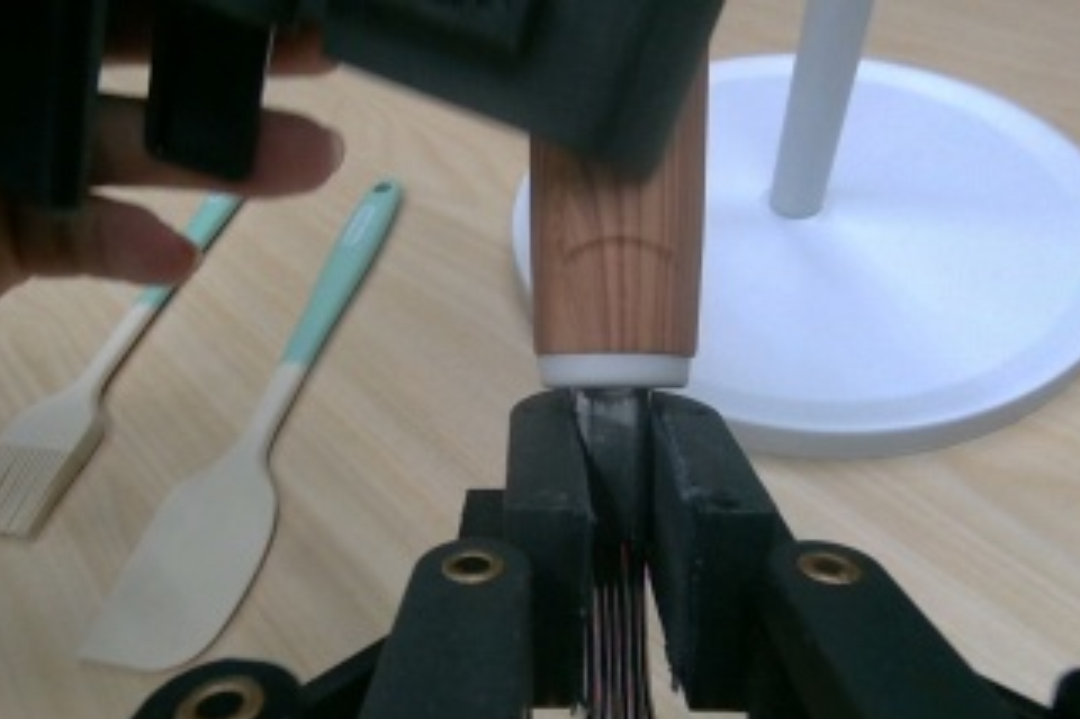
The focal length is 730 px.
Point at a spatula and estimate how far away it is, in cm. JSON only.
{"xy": [187, 578], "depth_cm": 21.3}
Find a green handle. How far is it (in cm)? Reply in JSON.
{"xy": [359, 237], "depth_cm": 28.6}
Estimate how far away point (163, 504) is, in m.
0.230
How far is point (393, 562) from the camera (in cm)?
20.9
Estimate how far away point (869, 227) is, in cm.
25.3
